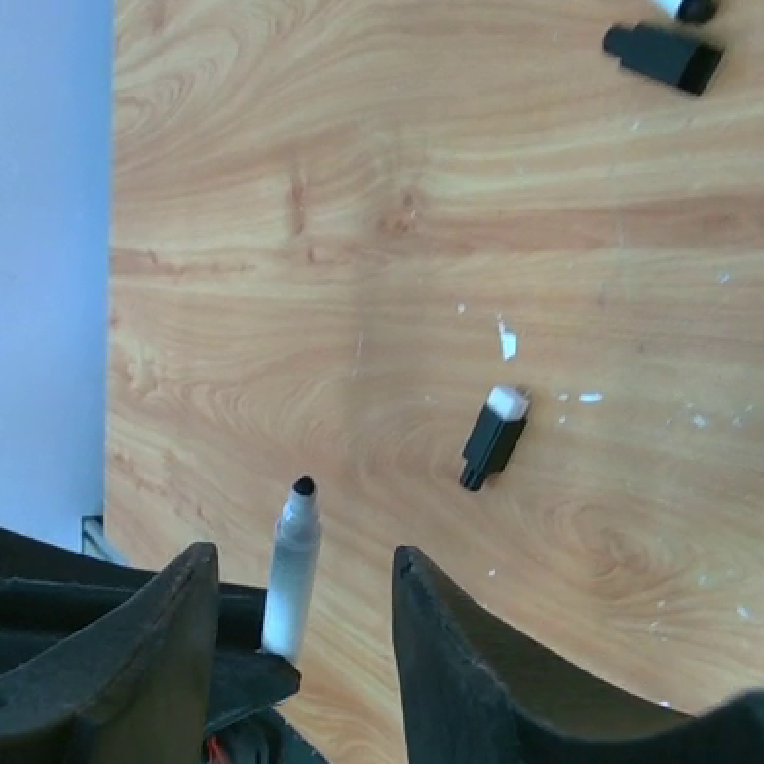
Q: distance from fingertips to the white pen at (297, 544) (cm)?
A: 0.9 centimetres
